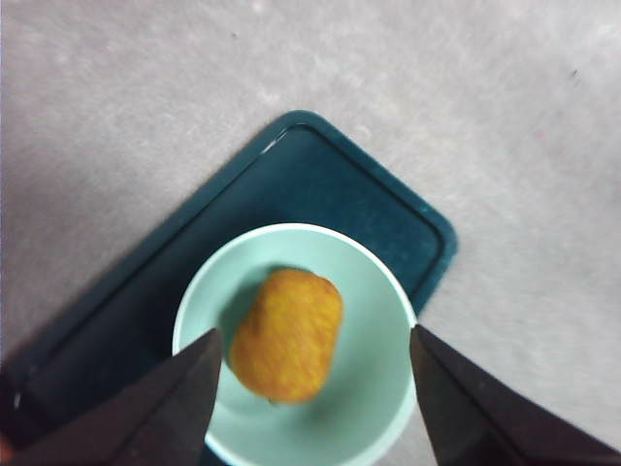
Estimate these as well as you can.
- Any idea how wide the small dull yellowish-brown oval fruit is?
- 2.0 inches
